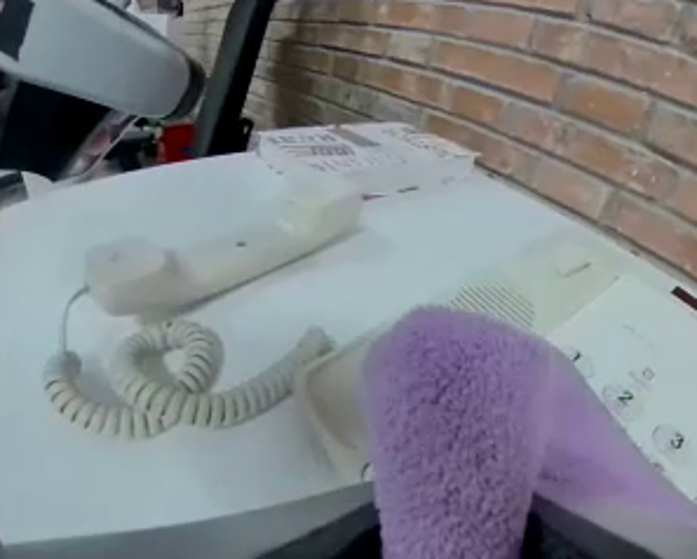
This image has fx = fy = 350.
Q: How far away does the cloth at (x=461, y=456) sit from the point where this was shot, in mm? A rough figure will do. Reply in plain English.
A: About 61 millimetres from the camera.
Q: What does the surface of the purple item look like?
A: It has a fuzzy, nubbly texture like terry towelling.
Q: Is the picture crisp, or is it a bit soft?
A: The picture is rather soft and hazy, with fine details blurred.
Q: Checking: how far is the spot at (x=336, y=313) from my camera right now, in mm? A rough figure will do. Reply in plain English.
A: Around 236 millimetres.
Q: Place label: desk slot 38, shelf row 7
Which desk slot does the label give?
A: The label gives desk slot 38.
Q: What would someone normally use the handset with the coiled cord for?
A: Talking on phone calls
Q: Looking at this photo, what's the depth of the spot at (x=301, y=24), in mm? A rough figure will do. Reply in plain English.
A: Roughly 846 millimetres from the viewpoint.
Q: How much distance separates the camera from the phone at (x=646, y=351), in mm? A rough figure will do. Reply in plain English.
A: Roughly 130 millimetres.
